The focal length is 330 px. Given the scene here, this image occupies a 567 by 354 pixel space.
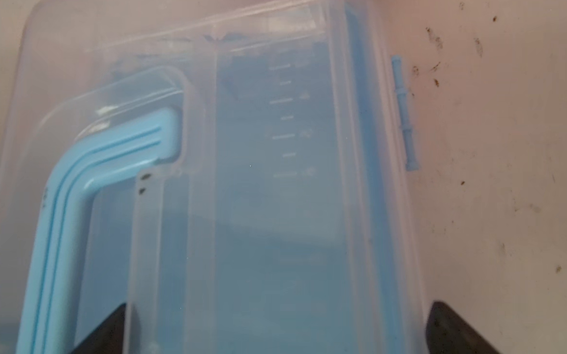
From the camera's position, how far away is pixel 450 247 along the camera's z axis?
0.19 m

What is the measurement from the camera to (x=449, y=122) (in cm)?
20.1

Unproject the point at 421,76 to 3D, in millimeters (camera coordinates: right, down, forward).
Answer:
(90, -62, 210)

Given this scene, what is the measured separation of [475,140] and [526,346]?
0.10m

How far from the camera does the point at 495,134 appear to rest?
19.4cm

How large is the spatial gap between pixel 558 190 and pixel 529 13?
4.17 inches

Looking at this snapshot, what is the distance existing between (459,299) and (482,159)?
75mm

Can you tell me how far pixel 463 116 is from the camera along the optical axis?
0.20m

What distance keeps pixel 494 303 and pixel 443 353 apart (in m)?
0.12

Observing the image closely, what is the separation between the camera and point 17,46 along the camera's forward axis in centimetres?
31.2

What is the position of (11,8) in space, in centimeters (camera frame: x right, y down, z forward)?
(-29.3, -17.0, 32.6)

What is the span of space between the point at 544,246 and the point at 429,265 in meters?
0.06

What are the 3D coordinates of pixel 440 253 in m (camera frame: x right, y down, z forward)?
(0.088, 0.039, 0.191)

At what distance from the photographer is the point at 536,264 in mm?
180

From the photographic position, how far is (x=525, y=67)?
0.20m

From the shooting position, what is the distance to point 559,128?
18.6 cm

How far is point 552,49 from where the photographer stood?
0.635ft
